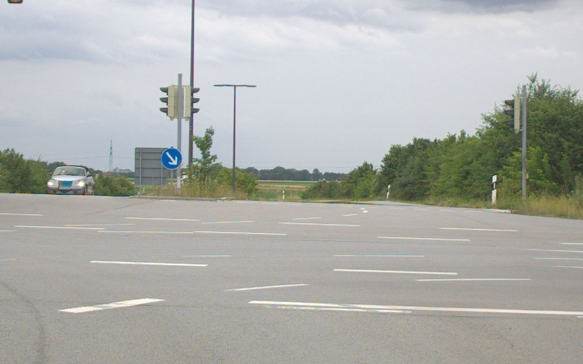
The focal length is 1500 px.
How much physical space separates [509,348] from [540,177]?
107ft

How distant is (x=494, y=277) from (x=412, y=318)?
4497mm

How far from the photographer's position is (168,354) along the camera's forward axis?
424 inches

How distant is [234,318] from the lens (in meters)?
13.0

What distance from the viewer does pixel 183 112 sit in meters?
43.8

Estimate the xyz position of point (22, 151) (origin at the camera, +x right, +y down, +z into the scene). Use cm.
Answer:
(-1434, -163, 7973)

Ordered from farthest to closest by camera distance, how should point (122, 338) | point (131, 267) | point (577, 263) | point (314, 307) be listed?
point (577, 263), point (131, 267), point (314, 307), point (122, 338)

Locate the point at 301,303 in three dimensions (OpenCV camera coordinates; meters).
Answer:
(0.10, 1.14, 14.15)

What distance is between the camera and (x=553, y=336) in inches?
494

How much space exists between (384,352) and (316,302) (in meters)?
3.21

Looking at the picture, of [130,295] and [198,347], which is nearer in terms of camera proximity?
[198,347]

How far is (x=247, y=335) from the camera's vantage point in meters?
12.0

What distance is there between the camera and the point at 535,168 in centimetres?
4895

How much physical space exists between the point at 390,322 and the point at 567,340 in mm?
1624

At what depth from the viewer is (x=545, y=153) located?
159 feet

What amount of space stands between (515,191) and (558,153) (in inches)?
71.3

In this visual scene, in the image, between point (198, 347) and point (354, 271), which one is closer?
point (198, 347)

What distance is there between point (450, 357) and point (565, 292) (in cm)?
525

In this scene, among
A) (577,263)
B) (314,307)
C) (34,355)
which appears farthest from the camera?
(577,263)

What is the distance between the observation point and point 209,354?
10809mm

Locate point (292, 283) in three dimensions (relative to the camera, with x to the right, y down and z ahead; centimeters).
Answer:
(1, 109, 1625)

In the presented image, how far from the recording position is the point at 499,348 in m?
11.6
